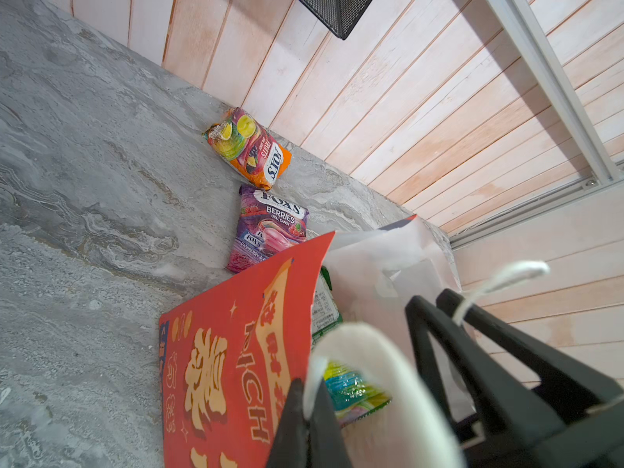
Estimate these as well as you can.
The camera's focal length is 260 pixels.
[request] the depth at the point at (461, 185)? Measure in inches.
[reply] It's about 27.8 in away.
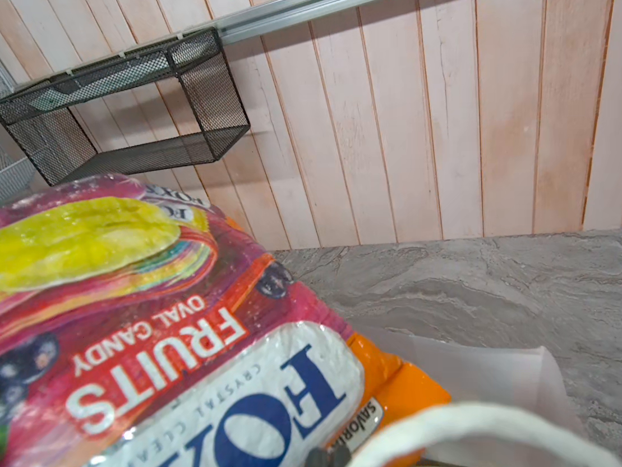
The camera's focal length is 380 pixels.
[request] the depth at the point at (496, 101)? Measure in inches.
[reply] It's about 19.8 in away.
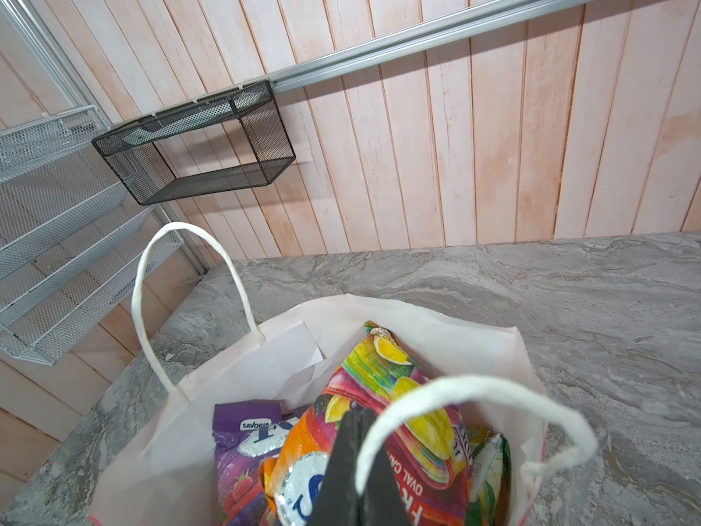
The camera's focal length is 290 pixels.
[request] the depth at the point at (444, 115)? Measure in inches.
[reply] It's about 19.6 in away.
